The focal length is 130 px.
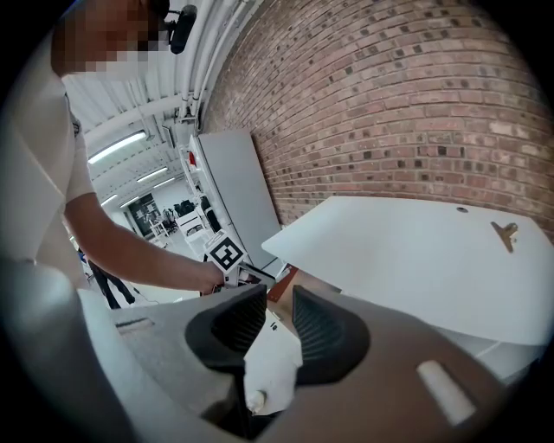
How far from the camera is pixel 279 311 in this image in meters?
0.524

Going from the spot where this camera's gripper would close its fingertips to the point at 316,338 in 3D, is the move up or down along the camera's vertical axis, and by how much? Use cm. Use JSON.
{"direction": "down", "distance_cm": 2.7}

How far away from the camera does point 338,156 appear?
2.349ft

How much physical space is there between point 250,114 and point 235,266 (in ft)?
4.779

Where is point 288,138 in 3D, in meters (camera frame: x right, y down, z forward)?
(0.086, -0.655, 0.931)

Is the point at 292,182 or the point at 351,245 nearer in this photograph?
the point at 351,245

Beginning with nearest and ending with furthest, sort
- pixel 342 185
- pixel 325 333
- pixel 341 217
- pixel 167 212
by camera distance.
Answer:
pixel 325 333 < pixel 341 217 < pixel 342 185 < pixel 167 212

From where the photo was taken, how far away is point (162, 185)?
153.17 inches

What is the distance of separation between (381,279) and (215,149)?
1.332m

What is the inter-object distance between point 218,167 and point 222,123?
1183 millimetres

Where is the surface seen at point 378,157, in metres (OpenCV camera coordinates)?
(0.527, -0.329, 0.544)

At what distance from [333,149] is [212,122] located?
7.422 feet

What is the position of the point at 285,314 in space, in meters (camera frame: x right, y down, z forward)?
(0.033, 0.411, 0.501)

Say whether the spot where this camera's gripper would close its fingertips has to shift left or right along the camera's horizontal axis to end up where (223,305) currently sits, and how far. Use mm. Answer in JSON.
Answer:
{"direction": "left", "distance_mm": 26}

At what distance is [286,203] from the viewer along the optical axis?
1.354 m

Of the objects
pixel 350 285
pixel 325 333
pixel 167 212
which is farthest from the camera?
pixel 167 212

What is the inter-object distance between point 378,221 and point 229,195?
1124 millimetres

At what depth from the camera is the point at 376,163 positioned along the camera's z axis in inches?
22.45

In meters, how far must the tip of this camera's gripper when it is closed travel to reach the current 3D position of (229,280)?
0.187

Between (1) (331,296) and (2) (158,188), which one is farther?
(2) (158,188)

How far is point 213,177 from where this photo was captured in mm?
1035

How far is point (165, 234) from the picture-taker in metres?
4.252

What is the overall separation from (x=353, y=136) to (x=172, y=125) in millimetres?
3265

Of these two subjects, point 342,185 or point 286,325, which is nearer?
point 286,325

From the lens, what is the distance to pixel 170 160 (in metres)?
3.882

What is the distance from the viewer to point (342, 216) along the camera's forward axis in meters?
0.568

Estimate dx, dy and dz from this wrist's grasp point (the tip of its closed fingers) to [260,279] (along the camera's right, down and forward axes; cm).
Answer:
(-3.6, 9.0, 19.1)
